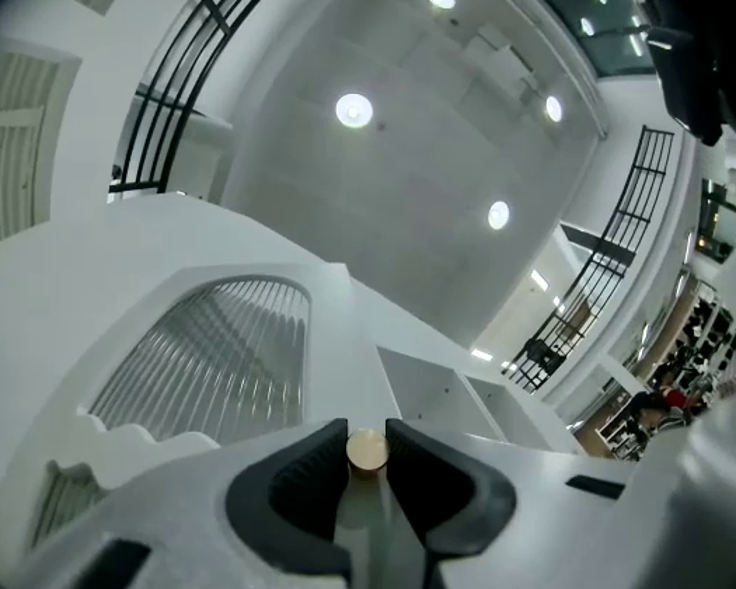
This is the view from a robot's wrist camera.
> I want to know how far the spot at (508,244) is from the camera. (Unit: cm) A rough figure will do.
467 cm
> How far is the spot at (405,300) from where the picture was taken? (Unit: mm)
5359 mm
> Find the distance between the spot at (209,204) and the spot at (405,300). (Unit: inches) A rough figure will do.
179 in
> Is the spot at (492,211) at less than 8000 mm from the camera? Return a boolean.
True
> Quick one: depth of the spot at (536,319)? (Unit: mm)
5708 mm
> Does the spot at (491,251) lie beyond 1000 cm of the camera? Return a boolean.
False
